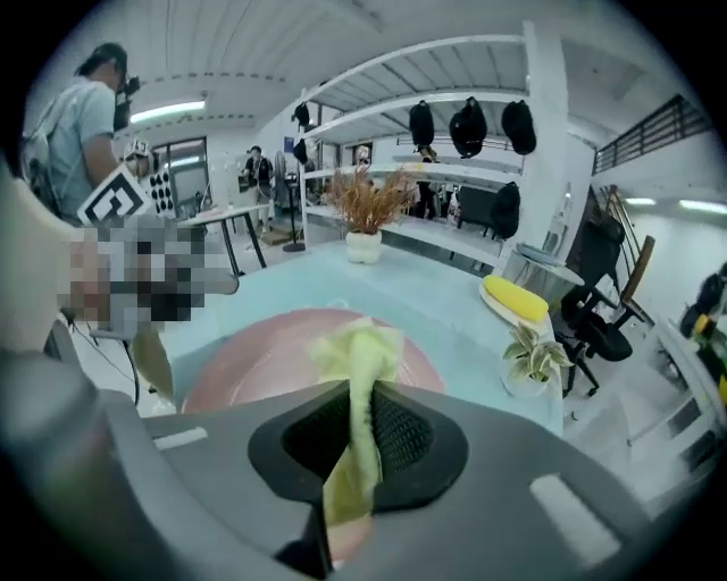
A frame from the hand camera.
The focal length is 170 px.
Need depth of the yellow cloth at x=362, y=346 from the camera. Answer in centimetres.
10.4 cm.
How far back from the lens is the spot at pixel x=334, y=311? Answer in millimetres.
237 mm.
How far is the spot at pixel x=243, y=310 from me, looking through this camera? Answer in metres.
0.279 m.
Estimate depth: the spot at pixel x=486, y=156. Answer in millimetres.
3081 mm.
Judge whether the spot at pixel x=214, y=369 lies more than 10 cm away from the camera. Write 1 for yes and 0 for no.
1
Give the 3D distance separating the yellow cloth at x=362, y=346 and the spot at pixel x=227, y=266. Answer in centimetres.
269.3 cm.
